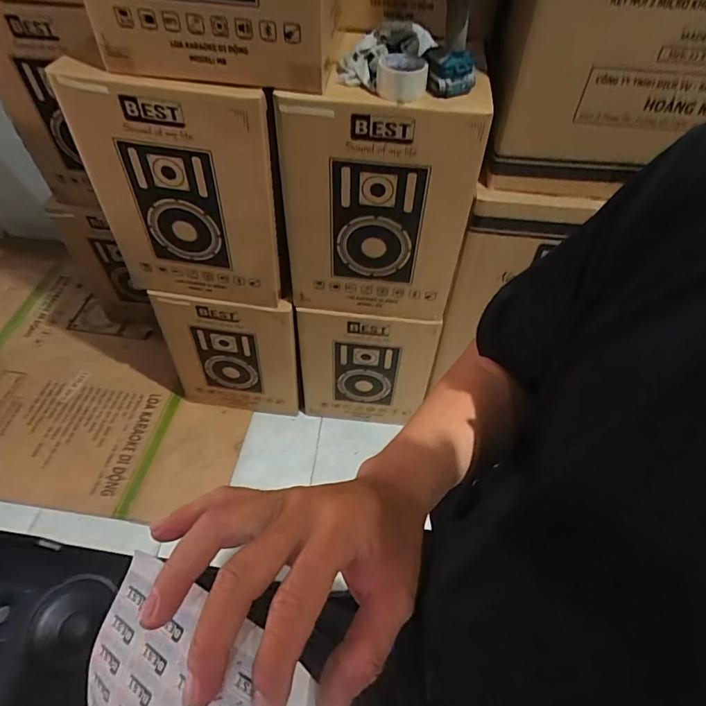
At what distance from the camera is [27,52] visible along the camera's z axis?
1103 mm

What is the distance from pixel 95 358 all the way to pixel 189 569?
1771 millimetres

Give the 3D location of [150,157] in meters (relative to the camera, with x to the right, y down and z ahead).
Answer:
(-0.397, -0.384, 0.923)

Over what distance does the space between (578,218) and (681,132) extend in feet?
0.739

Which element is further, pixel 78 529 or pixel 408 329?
pixel 78 529

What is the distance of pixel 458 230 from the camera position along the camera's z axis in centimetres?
103.0

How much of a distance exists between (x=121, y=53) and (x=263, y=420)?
44.23 inches

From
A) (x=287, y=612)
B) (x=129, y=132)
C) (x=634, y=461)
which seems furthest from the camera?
(x=129, y=132)

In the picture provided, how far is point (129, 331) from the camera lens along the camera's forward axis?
1822mm

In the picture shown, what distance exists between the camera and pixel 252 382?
1.534 metres

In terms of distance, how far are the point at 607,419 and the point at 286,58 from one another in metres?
0.764

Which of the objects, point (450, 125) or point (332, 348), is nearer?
point (450, 125)

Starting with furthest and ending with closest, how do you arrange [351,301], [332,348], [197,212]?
1. [332,348]
2. [351,301]
3. [197,212]

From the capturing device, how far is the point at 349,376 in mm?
1444

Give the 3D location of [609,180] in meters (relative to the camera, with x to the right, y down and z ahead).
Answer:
(0.538, -0.361, 0.984)

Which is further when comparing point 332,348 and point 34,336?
point 34,336

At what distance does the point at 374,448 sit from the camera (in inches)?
63.68

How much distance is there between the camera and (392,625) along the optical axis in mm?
230

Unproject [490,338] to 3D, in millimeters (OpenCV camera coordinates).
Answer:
(122, -13, 417)

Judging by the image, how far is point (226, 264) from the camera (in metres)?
1.147

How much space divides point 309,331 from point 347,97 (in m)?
0.637

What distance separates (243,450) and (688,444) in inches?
57.40

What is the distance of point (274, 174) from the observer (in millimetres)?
978
